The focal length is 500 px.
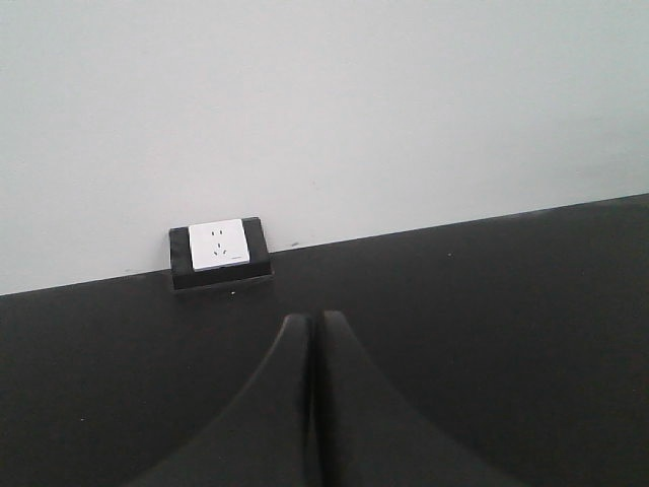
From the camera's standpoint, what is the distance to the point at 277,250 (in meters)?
0.85

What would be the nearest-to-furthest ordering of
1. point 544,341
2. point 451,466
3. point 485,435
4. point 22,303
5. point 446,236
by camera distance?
1. point 451,466
2. point 485,435
3. point 544,341
4. point 22,303
5. point 446,236

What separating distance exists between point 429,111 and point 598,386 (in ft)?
1.64

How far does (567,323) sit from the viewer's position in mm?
585

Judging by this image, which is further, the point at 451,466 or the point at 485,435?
the point at 485,435

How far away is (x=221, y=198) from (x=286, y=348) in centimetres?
71.8

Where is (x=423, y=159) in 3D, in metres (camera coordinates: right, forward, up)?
(0.189, 0.866, 0.105)

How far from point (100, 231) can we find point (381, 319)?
0.45 meters

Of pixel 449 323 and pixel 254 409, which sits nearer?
pixel 254 409

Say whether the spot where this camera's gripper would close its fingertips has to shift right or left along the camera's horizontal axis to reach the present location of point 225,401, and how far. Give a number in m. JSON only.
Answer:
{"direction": "left", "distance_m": 0.087}

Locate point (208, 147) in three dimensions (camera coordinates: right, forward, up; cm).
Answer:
(-16.1, 76.6, 11.2)

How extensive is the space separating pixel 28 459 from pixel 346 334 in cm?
45.8

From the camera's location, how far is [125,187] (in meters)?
0.75

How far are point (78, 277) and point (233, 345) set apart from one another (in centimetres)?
33.5

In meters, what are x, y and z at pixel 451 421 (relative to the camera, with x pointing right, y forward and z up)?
(0.122, 0.448, -0.179)

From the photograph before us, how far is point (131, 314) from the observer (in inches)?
26.44

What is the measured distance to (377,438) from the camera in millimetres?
68

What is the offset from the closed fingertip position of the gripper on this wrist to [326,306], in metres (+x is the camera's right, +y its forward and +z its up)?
(0.016, 0.538, -0.083)

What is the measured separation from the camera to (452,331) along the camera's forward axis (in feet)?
1.92

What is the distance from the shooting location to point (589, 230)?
84.3 centimetres

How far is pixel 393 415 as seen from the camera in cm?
7.5

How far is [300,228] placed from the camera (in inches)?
33.41

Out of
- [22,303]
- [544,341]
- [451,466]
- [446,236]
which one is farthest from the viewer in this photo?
[446,236]

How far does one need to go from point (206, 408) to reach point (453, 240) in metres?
0.51

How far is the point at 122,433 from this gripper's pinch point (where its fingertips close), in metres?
0.42

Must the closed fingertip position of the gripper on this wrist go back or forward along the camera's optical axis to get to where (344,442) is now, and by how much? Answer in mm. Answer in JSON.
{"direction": "back", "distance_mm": 52}

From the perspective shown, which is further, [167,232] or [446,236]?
[446,236]
